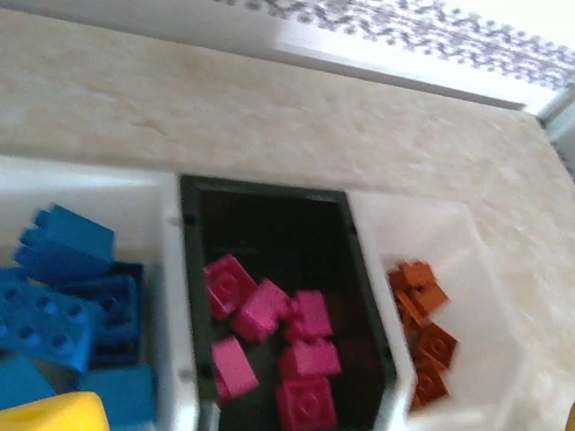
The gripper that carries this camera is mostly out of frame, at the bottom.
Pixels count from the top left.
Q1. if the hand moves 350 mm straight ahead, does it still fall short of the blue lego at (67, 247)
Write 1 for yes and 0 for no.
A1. 0

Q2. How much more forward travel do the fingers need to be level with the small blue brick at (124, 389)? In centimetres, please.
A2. 12.1

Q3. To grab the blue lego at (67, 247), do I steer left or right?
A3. left

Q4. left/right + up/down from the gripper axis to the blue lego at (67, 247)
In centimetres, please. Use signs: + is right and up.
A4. [-14.6, -3.5]

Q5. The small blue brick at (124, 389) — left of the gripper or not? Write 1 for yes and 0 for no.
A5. 1

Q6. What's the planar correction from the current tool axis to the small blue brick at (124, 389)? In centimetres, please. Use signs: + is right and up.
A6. [-11.5, -10.5]

